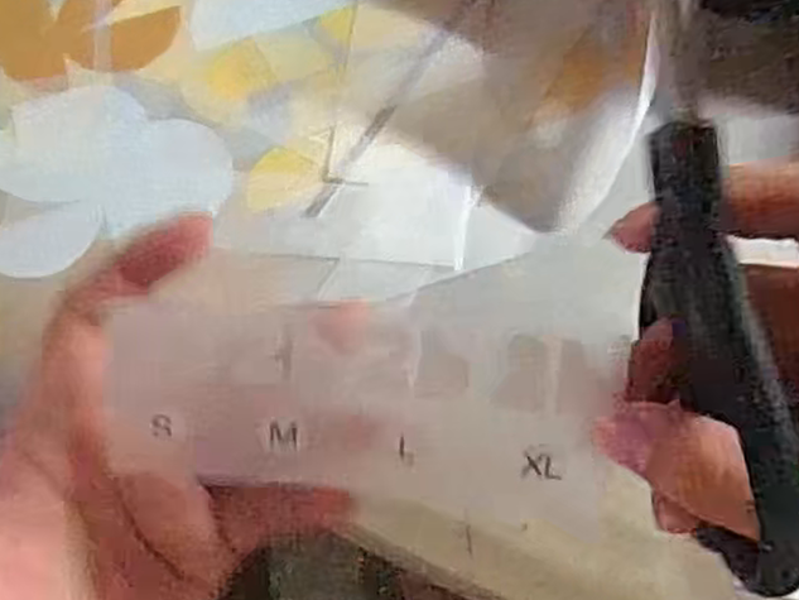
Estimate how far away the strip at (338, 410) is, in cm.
21.7
